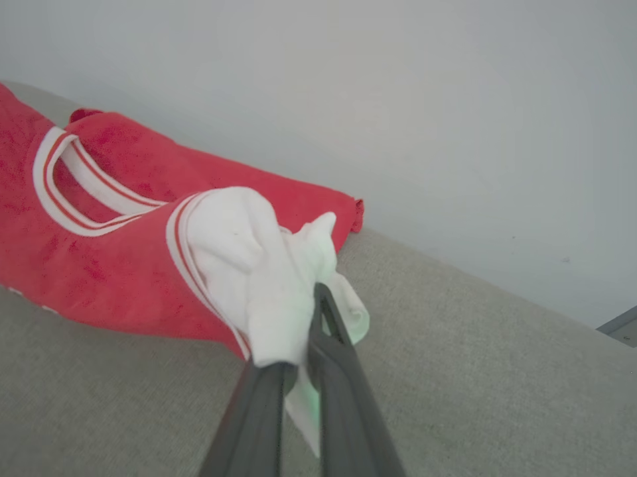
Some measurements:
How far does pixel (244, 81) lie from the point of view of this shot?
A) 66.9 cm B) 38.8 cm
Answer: B)
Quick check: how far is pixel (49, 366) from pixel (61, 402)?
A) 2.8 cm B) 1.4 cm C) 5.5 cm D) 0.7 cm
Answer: A)
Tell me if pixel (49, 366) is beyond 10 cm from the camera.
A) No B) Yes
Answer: B)
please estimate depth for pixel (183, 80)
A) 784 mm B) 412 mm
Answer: B)
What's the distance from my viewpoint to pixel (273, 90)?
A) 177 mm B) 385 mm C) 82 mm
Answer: B)
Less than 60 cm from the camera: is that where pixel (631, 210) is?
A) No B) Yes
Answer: B)
